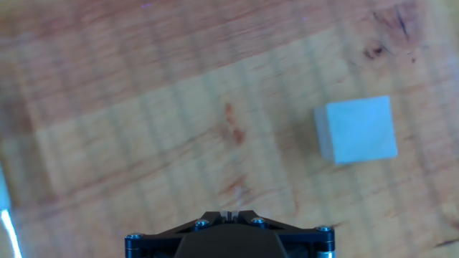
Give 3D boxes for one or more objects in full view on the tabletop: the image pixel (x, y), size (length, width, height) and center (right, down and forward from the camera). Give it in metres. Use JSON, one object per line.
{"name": "light blue cube", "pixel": [360, 130], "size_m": [0.063, 0.059, 0.062], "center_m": [0.126, 0.001, 0.338]}

